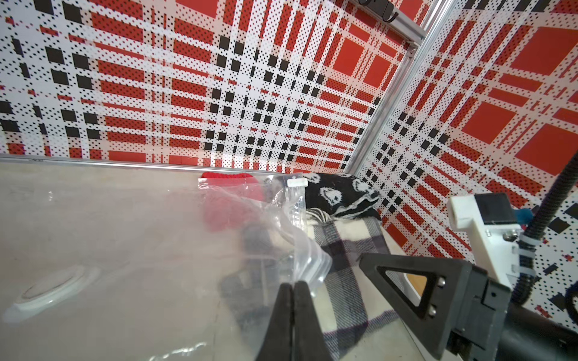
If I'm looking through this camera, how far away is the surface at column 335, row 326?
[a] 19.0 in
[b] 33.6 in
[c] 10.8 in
[c] 10.8 in
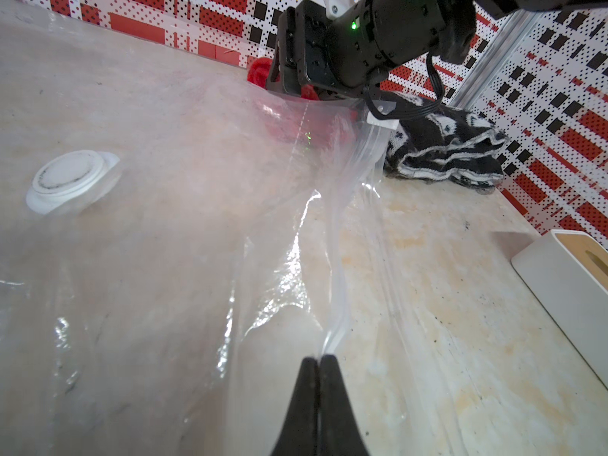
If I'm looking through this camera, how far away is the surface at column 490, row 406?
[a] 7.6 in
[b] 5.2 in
[a] 7.6 in
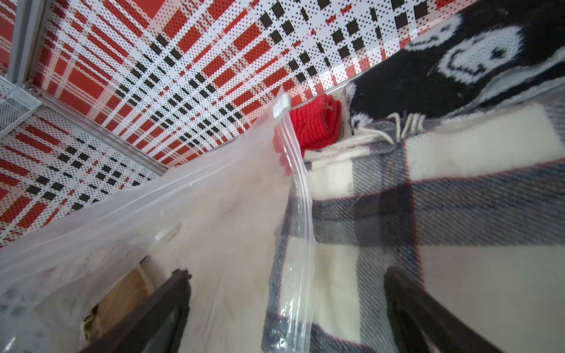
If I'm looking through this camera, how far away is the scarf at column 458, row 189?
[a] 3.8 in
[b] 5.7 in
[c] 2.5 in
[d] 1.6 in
[b] 5.7 in
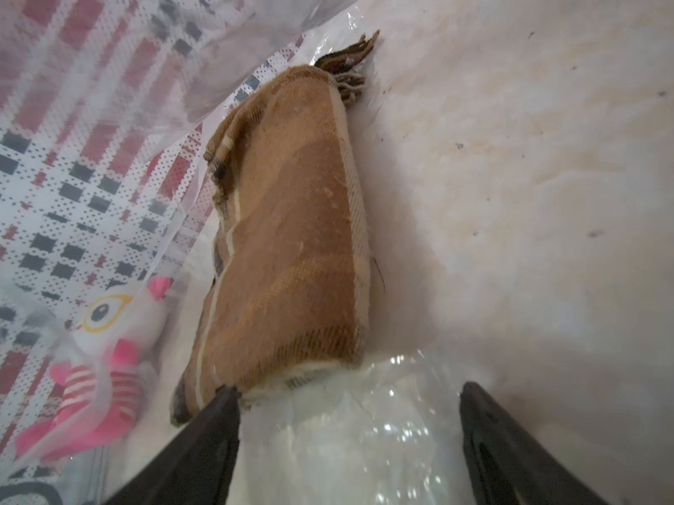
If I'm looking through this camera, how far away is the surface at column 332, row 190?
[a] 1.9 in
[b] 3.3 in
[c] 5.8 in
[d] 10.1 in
[c] 5.8 in
